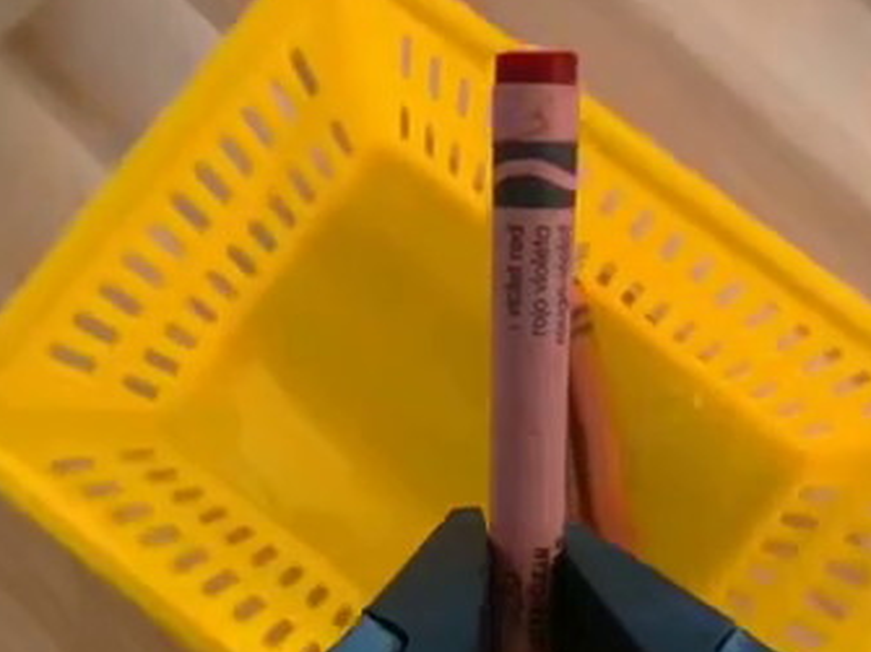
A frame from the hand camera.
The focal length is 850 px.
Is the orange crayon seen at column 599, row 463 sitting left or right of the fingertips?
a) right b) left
a
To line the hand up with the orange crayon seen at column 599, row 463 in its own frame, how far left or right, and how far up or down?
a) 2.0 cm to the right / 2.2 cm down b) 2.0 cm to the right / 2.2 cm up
a
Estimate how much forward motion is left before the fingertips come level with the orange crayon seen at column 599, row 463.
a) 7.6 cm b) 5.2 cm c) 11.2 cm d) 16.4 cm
a
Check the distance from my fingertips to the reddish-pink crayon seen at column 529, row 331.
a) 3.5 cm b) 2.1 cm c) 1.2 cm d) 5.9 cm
a
